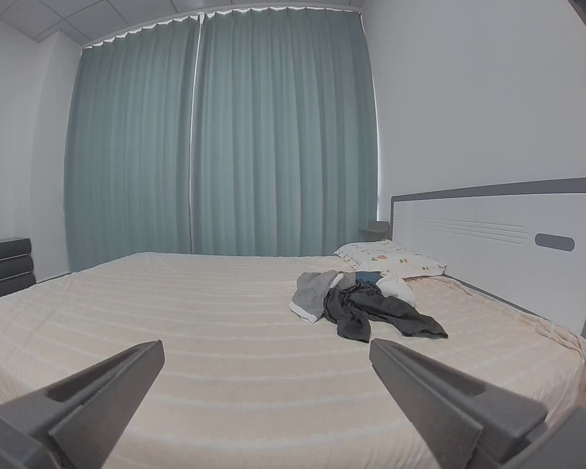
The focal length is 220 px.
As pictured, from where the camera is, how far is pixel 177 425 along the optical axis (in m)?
0.263

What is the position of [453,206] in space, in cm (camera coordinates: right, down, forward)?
(80.2, -13.7, 99.9)

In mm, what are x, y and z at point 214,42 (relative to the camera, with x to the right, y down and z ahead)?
(-725, -1929, 1727)

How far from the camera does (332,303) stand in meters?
0.681

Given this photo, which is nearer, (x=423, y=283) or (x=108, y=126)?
(x=423, y=283)

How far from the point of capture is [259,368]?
1.452 ft

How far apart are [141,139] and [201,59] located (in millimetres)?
996

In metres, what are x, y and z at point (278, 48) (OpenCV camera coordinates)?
(-0.090, -1.799, 1.794)

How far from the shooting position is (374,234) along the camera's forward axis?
187.1cm

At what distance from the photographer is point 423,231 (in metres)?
1.268

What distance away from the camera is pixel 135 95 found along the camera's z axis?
5.653 feet

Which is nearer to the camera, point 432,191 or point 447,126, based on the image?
point 447,126

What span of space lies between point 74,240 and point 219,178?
1.883 meters

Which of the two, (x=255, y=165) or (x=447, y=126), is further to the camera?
(x=255, y=165)

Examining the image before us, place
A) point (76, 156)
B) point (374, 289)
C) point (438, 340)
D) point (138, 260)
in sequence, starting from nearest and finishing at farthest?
point (438, 340)
point (374, 289)
point (138, 260)
point (76, 156)

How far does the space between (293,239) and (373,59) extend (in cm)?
189.4

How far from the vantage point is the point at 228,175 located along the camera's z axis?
1900mm

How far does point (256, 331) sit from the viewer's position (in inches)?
23.55

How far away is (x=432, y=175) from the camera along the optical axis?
1197 millimetres

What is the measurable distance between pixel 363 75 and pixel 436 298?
2.061 meters

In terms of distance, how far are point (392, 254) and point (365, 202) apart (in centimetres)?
94.7

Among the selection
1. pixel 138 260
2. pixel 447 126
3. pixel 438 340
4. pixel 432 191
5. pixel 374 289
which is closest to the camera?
pixel 438 340

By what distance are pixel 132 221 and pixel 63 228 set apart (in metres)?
1.011
